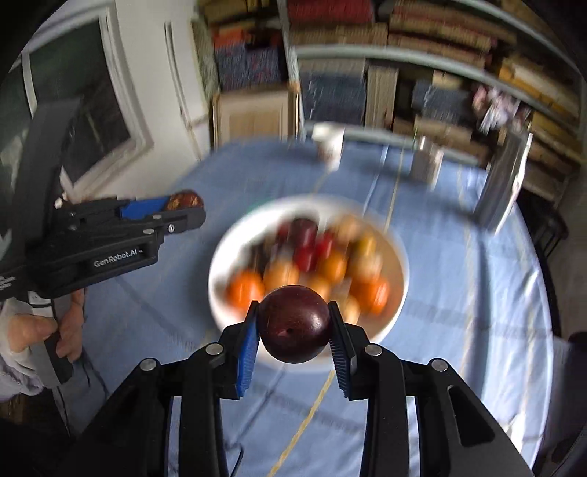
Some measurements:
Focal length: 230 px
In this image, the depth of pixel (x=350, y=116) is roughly 1154 millimeters.
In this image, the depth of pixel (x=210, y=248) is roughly 372 millimeters.
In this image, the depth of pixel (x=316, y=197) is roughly 430 millimeters.
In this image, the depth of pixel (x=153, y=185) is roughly 1186 millimeters.
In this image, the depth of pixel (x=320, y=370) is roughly 228 millimeters.
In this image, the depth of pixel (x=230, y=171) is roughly 544 millimeters.
